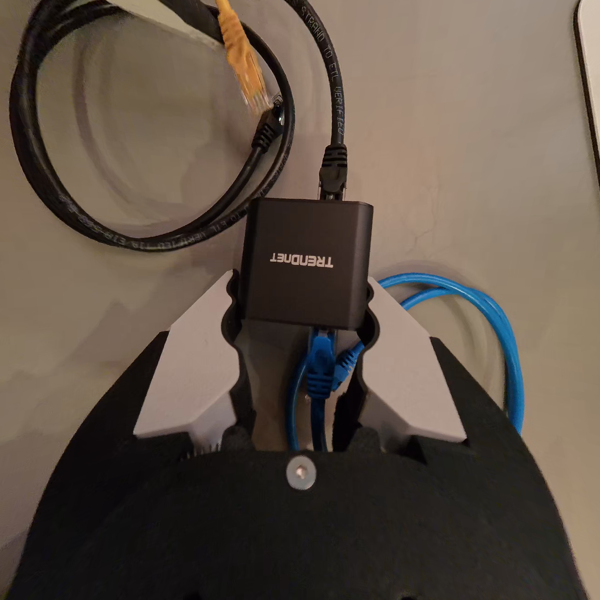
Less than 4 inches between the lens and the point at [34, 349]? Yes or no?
No
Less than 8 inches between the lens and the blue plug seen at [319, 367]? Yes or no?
Yes
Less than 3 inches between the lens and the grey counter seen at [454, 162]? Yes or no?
No
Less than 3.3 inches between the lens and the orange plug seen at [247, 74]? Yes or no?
No
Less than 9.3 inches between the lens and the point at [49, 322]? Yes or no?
Yes
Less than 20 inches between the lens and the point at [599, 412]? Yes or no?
Yes
